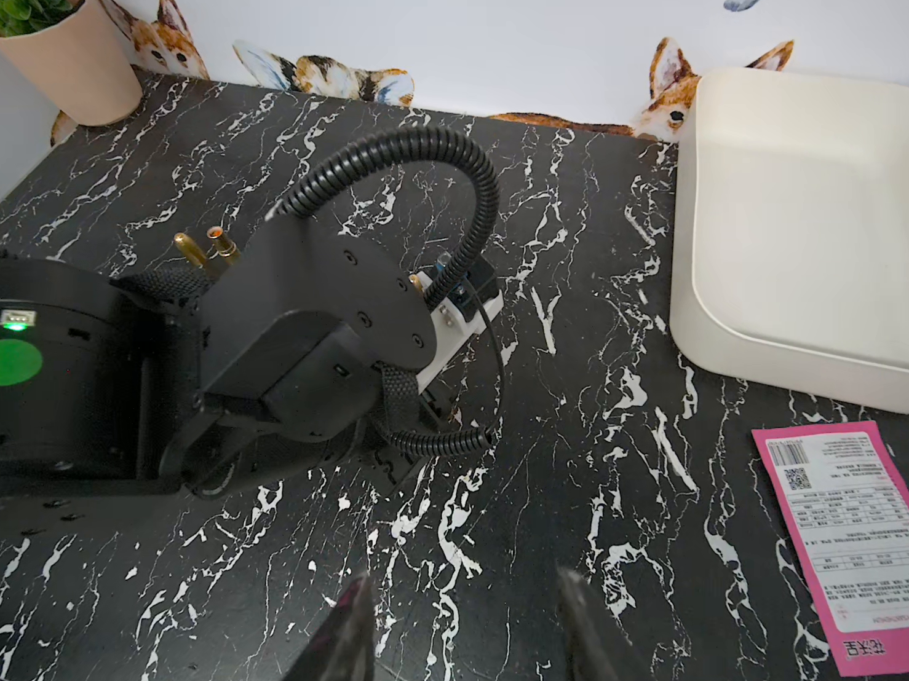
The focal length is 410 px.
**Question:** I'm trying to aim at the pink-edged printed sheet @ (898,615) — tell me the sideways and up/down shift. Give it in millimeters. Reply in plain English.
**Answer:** 323 millimetres to the right and 212 millimetres down in the tool frame.

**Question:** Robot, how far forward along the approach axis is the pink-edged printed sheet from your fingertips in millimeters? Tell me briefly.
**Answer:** I'd say 139 millimetres.

